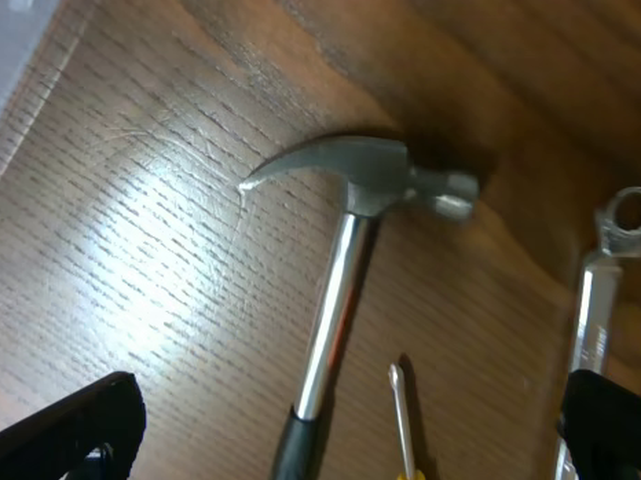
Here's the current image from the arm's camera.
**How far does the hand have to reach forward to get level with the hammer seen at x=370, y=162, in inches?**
2.1 inches

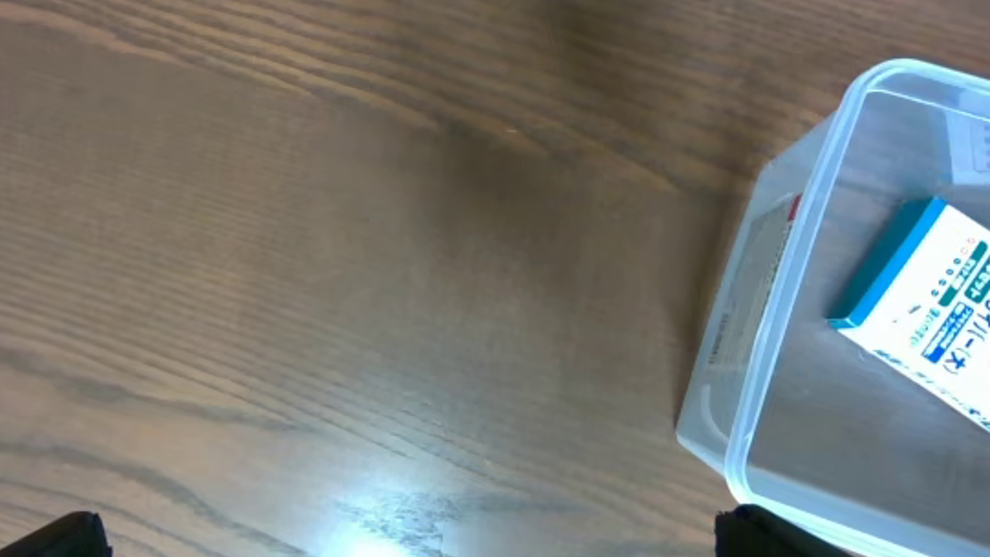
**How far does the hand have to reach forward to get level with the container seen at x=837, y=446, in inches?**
7.3 inches

